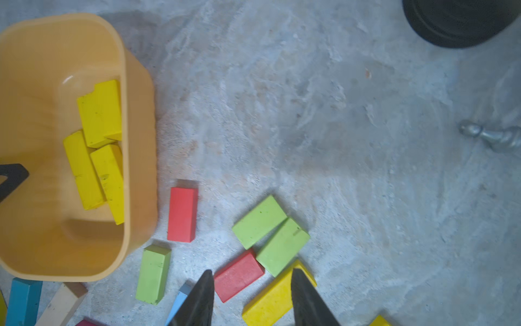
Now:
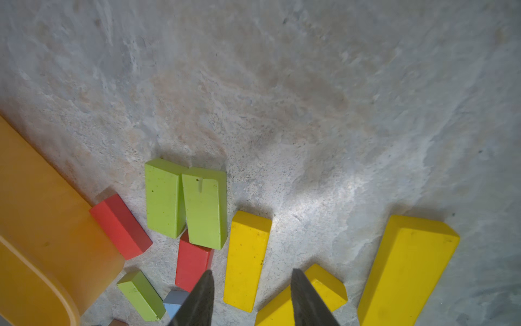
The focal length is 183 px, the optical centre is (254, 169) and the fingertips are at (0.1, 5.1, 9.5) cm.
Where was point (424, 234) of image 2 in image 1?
out of view
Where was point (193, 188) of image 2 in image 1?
[291, 230]
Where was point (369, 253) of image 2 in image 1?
out of view
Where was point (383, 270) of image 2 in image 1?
out of view
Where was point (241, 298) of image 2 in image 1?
[261, 321]
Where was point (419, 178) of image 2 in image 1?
[400, 302]
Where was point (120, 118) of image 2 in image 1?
[266, 157]
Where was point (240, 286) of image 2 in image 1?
[267, 311]
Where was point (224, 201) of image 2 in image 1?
[298, 249]
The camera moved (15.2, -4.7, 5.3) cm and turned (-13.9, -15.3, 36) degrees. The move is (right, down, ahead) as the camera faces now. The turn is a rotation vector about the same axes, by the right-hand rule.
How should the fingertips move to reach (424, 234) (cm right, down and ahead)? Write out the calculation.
In image 1: out of view, so can't triangulate
Estimated depth ≈ 10.5 cm
Right of the camera ≈ 9.8 cm
Down from the camera ≈ 3.5 cm
From the fingertips = (right, down, depth) - fingertips = (9.8, 3.5, 10.5) - (0.1, 5.1, 9.5) = (9.7, -1.6, 1.0) cm
Between the fingers? no
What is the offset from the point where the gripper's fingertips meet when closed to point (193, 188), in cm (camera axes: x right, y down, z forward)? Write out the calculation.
In image 1: (291, 230)
Lens distortion: small
Without the rotation = (291, 230) rotated by (13.9, 15.3, -36) degrees = (359, 139)
Disparity in x = 359 - 193 = 166 px
Pixels from centre = 359 - 254 = 105 px
Depth = (focal length · move right - pixels from centre · move ahead) / disparity = (183 · 15.2 - 105 · 5.3) / 166 = (2781.6 - 556.5) / 166 = 2225.1 / 166 = 13.4 cm
Right of the camera = (x - centre x) · depth / focal length = (193 - 254) · 13.4 / 183 = -4.5 cm
Down from the camera = (y - centre y) · depth / focal length = (188 - 169) · 13.4 / 183 = 1.4 cm
From the fingertips = (right, down, depth) - fingertips = (-4.5, 1.4, 13.4) - (0.1, 5.1, 9.5) = (-4.6, -3.7, 3.9) cm
Between the fingers? no
